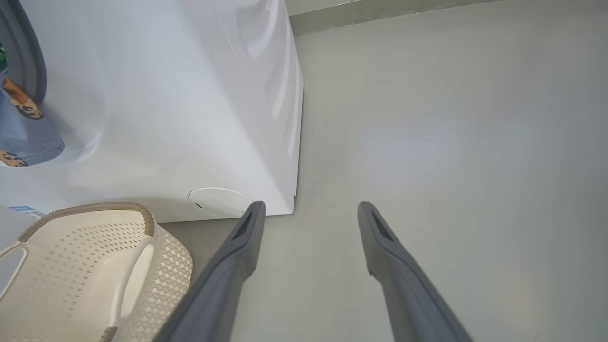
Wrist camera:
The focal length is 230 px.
Distance of the spot at pixel (106, 244) from the lens? Measure in millimeters. Digits only. Answer: 449
So how far is the spot at pixel (374, 309) from the spot at pixel (100, 239)? Measure in millimeters. Digits only. Answer: 506
Estimate the camera's range to the spot at pixel (392, 55). Measure in millimeters. Digits only. Answer: 644
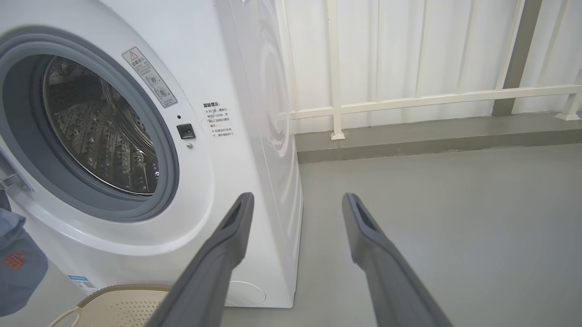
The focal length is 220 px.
Distance of the spot at pixel (226, 243) from the lens? Measure in millimeters. Digits only. Answer: 75
So how far is the spot at pixel (226, 243) from the spot at pixel (256, 255)? Measure in millimeters. Digits only. Answer: 371
Estimate the camera's range to the spot at pixel (335, 274). Measure in millimeters. Digits only. Answer: 577
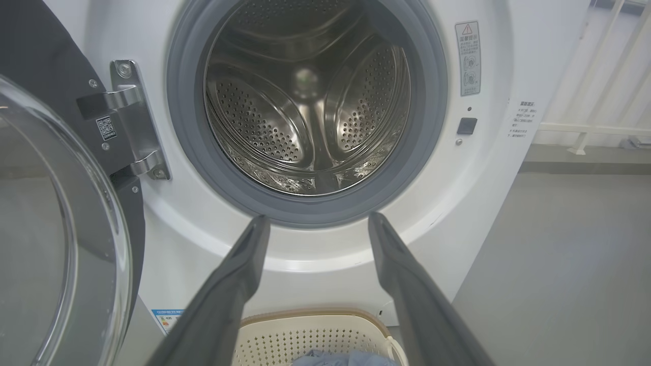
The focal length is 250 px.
Distance of the spot at pixel (91, 214) from the lens? Measure in millimeters. Digits only. Answer: 167
So how far is the spot at pixel (63, 29) from the spot at pixel (91, 214)? Measure in millimeters. Digits only. Answer: 147
Estimate the camera's range to the spot at pixel (213, 219). Measure in millimeters. Digits only. Answer: 360
